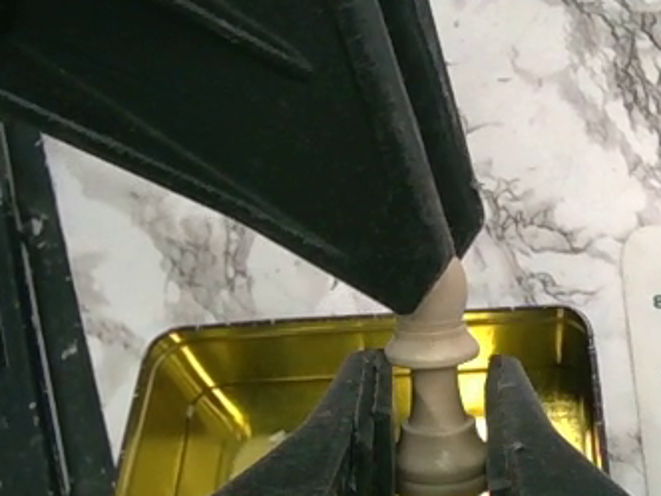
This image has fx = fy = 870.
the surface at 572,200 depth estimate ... 40.3 centimetres
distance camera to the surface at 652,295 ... 36.2 centimetres
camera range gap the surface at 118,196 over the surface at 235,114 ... 35.0 centimetres
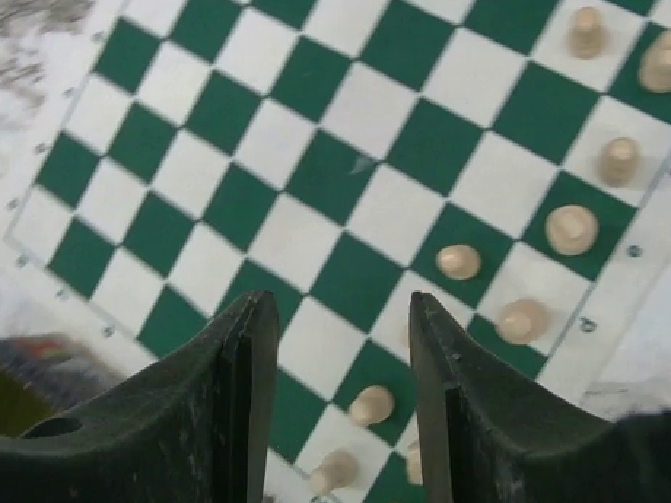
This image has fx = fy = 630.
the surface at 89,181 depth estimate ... 36.4 centimetres
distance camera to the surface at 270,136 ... 32.4 centimetres
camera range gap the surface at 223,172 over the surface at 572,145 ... 6.1 centimetres
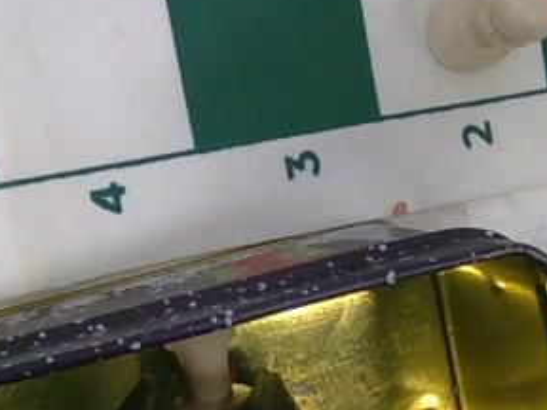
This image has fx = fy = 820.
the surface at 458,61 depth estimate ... 16.4 centimetres
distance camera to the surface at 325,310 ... 15.8 centimetres
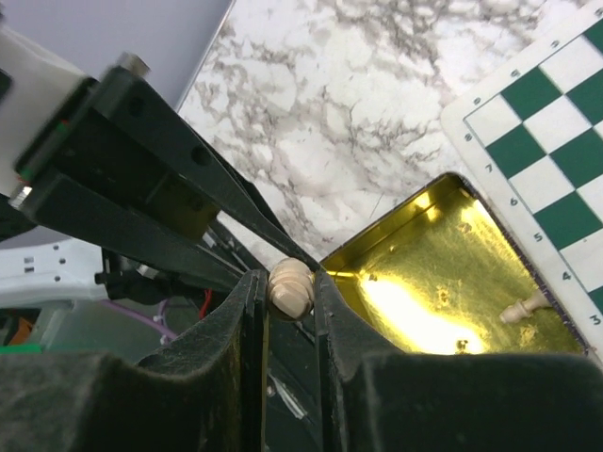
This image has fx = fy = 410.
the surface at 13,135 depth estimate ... 15.5 centimetres
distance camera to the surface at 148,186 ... 19.4 centimetres
